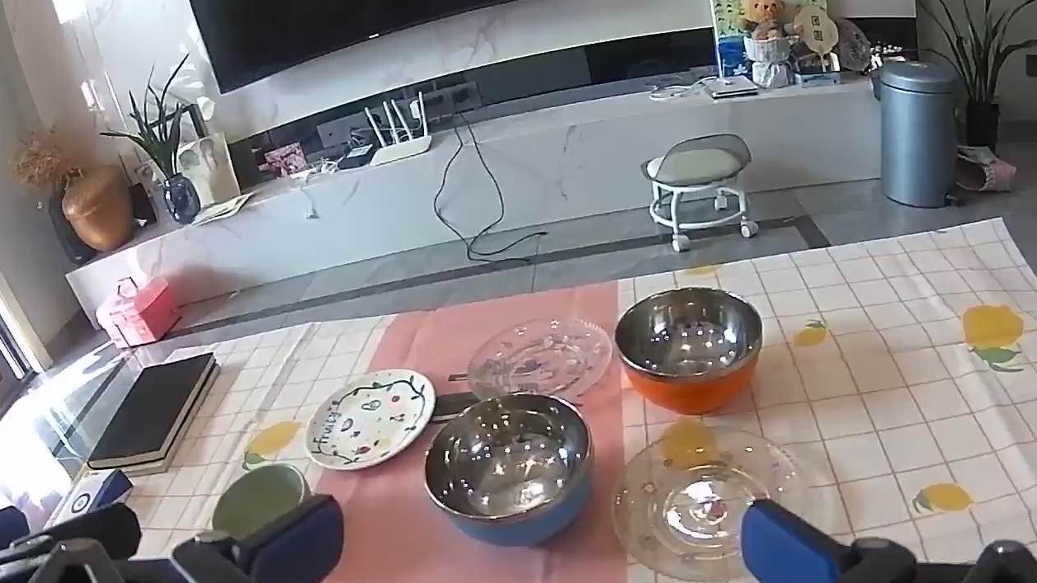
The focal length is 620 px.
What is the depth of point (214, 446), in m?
0.654
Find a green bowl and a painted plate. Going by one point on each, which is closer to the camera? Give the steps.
Green bowl: at (266, 491), depth ≈ 52.3 cm
Painted plate: at (377, 412), depth ≈ 62.8 cm
Compare the depths: 52.3 < 62.8
Closer to the camera: green bowl
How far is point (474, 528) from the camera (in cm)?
42.1
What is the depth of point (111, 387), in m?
1.791
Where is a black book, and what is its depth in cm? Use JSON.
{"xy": [148, 427], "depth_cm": 67.3}
